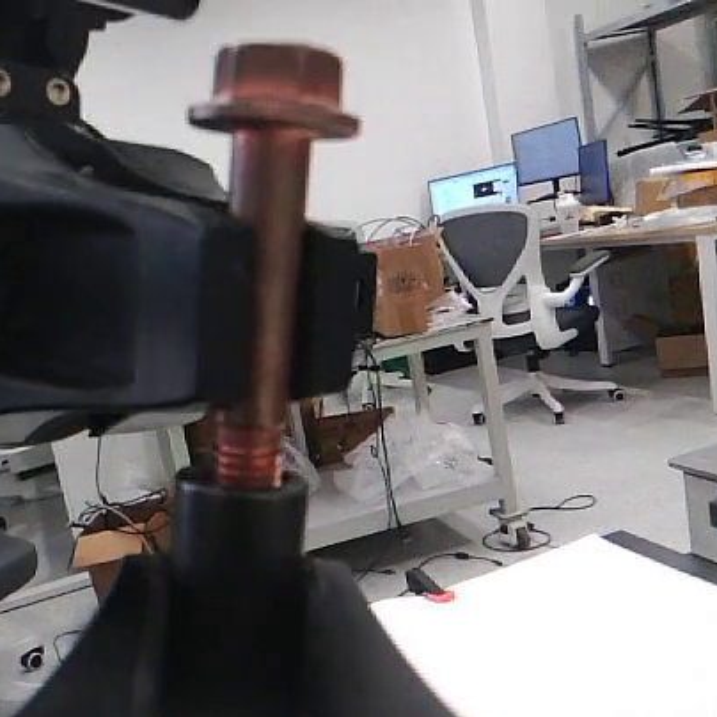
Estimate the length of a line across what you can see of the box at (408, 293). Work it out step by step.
Actual span ≈ 27.8 cm
Opposite edges: (402, 236), (413, 333)
Span in the image = √((413 - 402)² + (333 - 236)²) = 98 px
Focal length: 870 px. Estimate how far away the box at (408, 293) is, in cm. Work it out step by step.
Depth = focal length · actual span / span in the image = 870 · 27.8 / 98 = 246.8 cm
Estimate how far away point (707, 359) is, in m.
3.626
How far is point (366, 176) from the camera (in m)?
4.278
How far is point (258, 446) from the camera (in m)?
0.102
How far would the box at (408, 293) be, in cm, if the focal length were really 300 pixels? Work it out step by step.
Depth = focal length · actual span / span in the image = 300 · 27.8 / 98 = 85.1 cm
